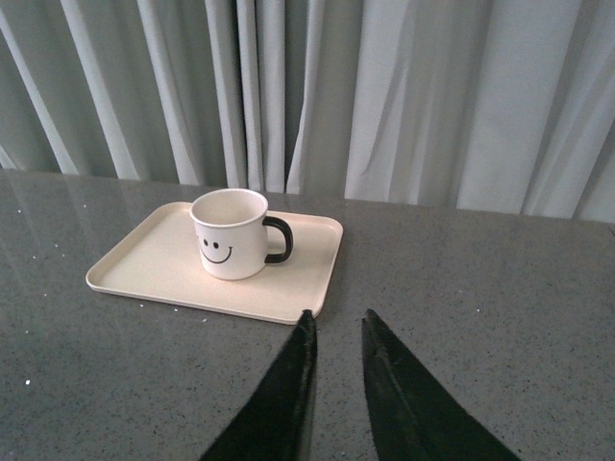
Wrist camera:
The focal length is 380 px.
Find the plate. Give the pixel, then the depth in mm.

[145, 270], 509 mm

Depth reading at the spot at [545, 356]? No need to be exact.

387 mm

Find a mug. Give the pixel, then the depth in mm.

[232, 233], 439 mm

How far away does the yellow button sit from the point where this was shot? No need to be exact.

Not in view

